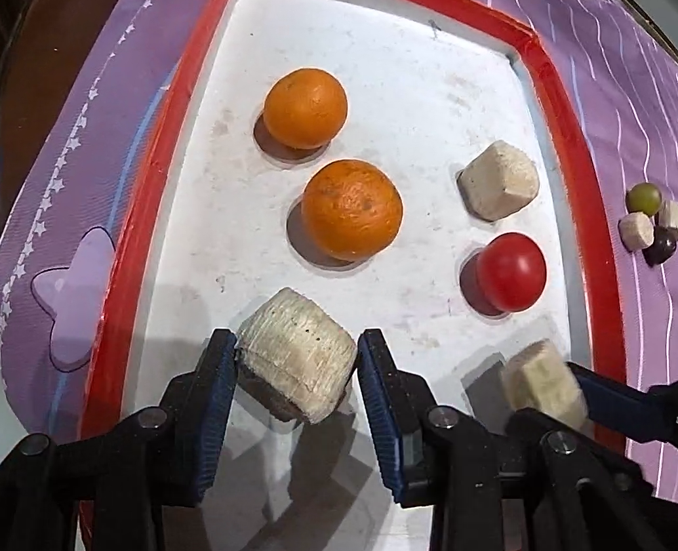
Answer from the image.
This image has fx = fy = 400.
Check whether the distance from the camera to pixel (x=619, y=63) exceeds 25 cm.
Yes.

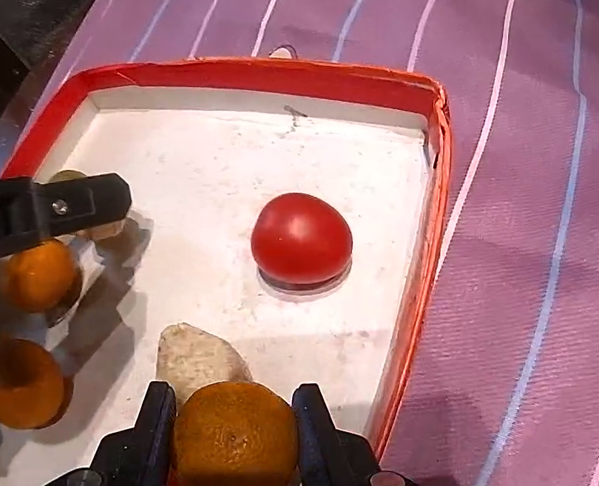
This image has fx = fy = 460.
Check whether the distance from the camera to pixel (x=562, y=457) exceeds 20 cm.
No.

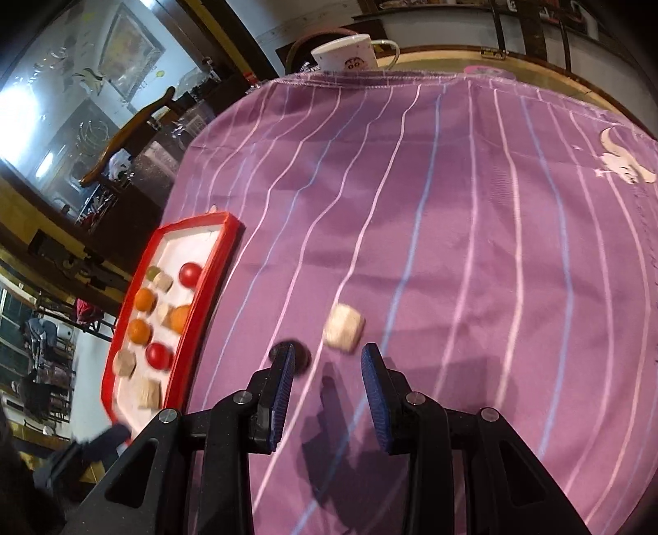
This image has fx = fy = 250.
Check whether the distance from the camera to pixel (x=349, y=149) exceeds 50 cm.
No.

